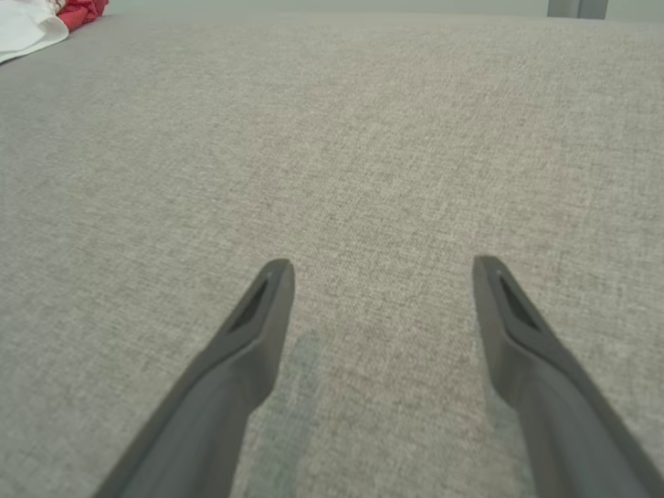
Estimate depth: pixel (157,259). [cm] 15.5 centimeters.
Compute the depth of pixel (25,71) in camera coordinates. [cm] 34.0 centimeters.
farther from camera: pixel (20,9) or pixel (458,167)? Pixel (20,9).
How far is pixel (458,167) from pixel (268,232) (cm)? 7.1 centimeters.
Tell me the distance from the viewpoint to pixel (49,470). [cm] 11.4 centimeters.
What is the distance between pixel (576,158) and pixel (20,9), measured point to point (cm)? 47.2 centimeters.
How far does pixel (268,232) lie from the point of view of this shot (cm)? 15.3 centimeters.
